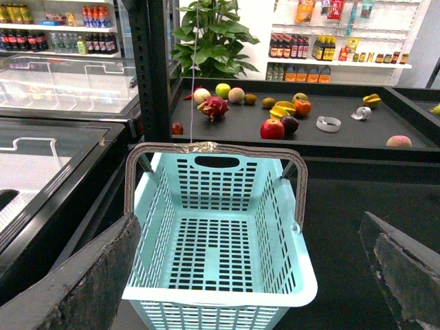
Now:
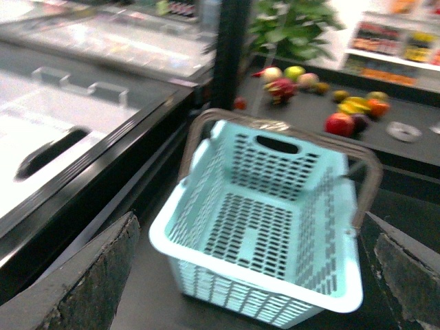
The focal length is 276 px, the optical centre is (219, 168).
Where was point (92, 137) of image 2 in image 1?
[25, 194]
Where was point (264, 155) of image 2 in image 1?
[206, 174]
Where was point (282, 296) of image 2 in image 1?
[248, 307]
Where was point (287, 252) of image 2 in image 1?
[249, 262]
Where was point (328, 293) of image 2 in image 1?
[290, 290]
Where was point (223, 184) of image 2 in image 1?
[175, 211]
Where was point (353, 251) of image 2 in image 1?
[302, 245]
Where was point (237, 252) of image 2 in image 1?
[202, 275]
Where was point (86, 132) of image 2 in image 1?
[17, 190]
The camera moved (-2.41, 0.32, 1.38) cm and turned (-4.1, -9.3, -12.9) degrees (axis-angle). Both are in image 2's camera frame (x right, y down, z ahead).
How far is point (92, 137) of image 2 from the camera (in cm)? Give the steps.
Same point in image 1: (25, 194)
Lens distortion: small
Without the rotation = (25, 194) rotated by (4.1, 9.3, 12.9) degrees = (86, 138)
Shift in x = 86 − 92 = -6 px, too small to triangulate
Estimated depth ≈ 61.4 cm
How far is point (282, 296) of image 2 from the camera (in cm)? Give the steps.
Same point in image 1: (248, 307)
Lens distortion: small
Without the rotation = (248, 307) rotated by (4.1, 9.3, 12.9) degrees = (263, 294)
Shift in x = 263 − 282 = -19 px
Pixels from centre = 263 − 219 = 44 px
Depth = (focal length × move right − pixels from centre × move ahead) ÷ shift = (276 × (-2.41) − 44 × 1.38) ÷ (-19) = (-665.16 − 60.72) ÷ (-19) = -725.88 ÷ (-19) = 38.2 cm
